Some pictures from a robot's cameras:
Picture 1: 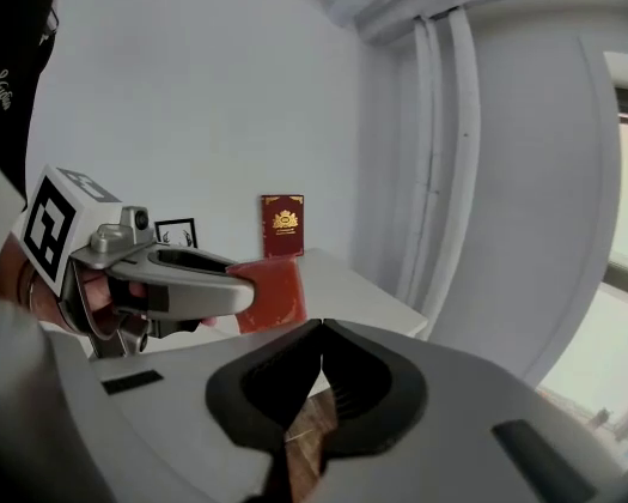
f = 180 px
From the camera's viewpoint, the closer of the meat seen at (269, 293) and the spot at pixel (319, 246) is the meat seen at (269, 293).
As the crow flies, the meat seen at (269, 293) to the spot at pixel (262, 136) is 73.3 cm.
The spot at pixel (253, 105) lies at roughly 57.4 cm from the camera.
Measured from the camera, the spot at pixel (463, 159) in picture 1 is 51.2 cm away.
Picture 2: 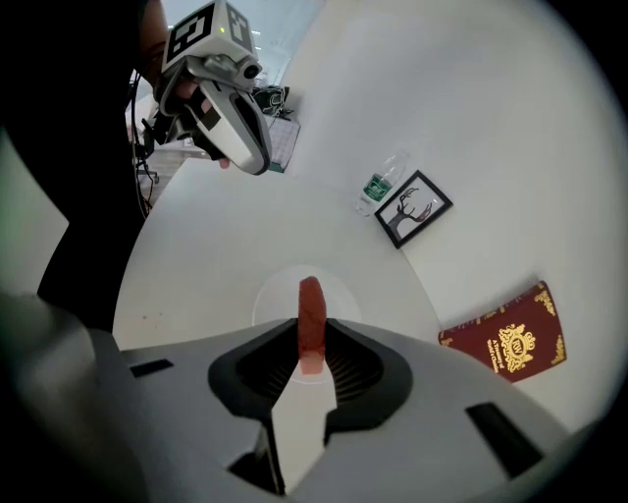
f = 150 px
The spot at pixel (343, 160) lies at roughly 68.0 cm from the camera.
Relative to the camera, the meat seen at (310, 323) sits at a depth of 9.6 cm.
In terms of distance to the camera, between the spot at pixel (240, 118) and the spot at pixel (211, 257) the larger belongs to the spot at pixel (211, 257).
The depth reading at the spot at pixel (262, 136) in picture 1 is 63.7 cm.
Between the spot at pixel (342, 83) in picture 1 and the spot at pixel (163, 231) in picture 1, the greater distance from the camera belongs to the spot at pixel (342, 83) in picture 1.
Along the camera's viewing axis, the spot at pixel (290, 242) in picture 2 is 26.2 cm out.
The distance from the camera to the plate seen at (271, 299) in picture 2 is 17.7 cm.
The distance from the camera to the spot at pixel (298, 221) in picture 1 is 78.3 cm.
